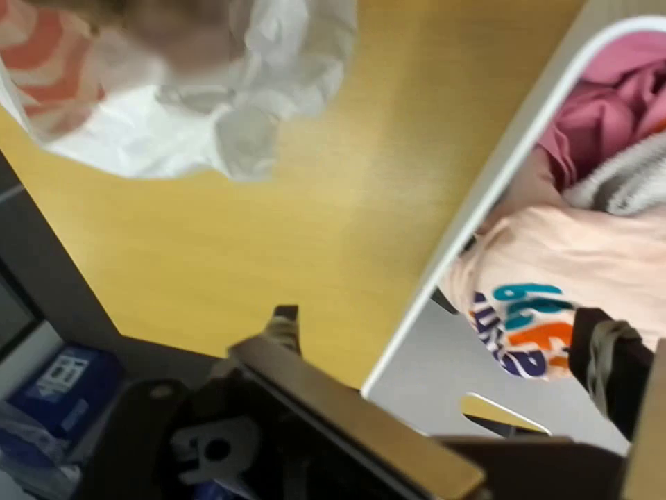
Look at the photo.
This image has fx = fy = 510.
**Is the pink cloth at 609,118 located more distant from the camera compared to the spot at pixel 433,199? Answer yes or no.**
No

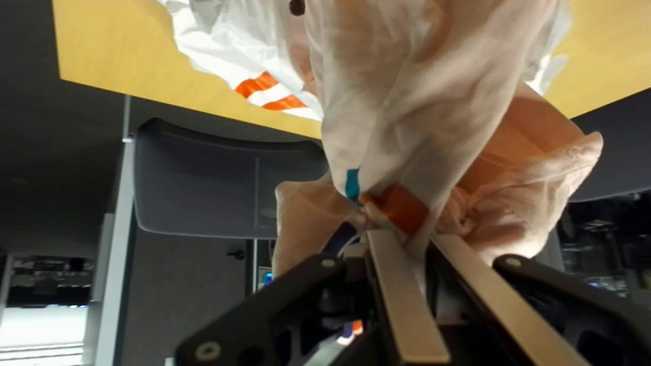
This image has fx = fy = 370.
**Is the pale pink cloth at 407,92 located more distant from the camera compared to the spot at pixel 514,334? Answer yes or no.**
Yes

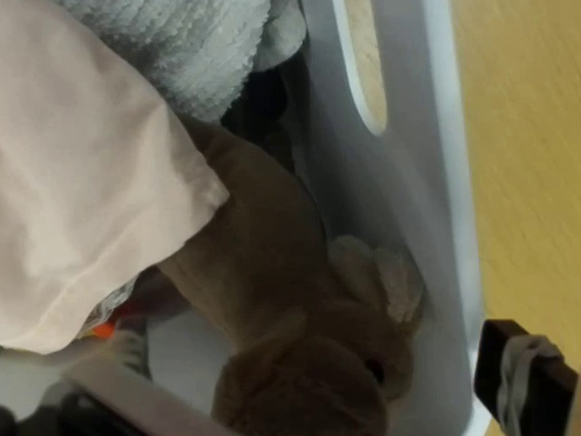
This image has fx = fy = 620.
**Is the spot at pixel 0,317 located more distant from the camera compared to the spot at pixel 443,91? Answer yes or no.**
Yes

